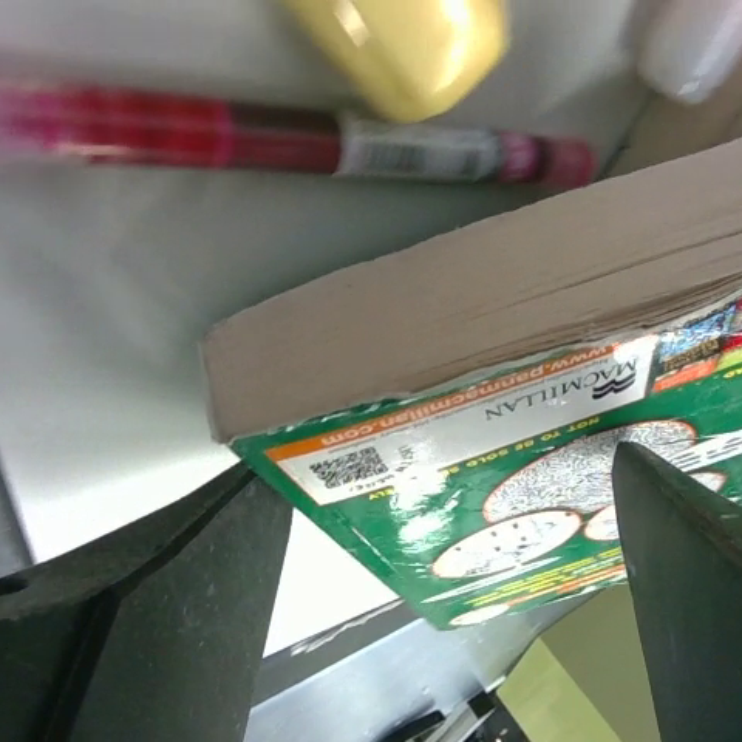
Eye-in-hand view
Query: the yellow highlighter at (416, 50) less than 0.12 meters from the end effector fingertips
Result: yes
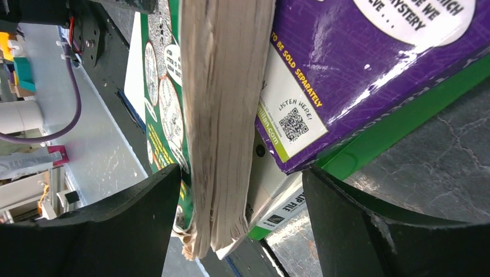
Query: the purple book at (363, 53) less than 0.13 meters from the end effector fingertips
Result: yes
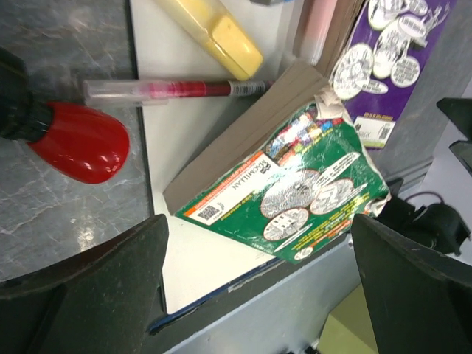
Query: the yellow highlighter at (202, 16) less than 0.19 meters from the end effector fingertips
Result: yes
